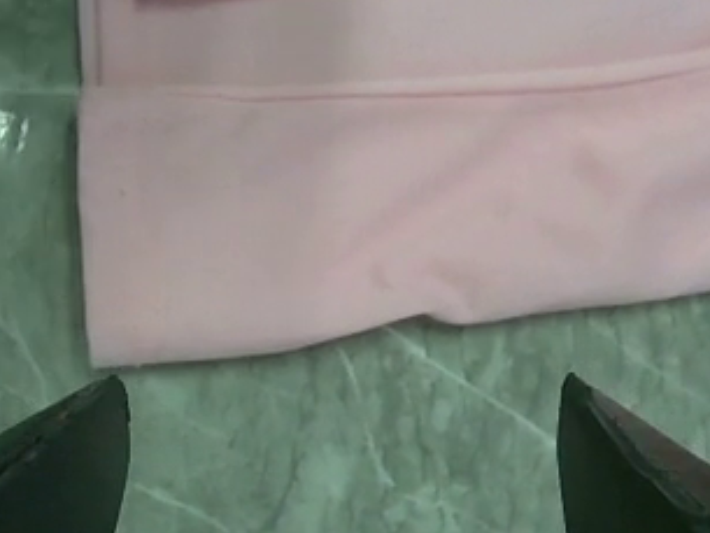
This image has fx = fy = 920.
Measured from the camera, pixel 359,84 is 28.4 cm away.
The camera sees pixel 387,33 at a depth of 28.8 cm.
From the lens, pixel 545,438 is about 28.8 cm away.
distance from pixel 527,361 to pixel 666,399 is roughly 5.1 cm
